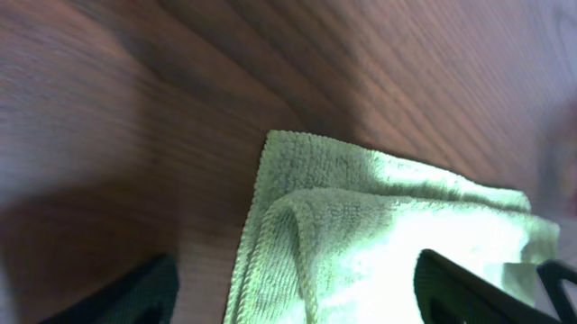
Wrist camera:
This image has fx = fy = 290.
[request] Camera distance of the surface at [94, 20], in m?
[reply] About 0.079 m
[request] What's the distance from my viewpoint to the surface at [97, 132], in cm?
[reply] About 8.3 cm
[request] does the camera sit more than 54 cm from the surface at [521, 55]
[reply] No
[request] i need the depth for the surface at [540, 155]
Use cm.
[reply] About 31.4 cm
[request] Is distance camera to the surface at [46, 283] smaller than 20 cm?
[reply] Yes
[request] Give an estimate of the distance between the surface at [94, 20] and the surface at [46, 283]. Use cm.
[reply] About 7.4 cm
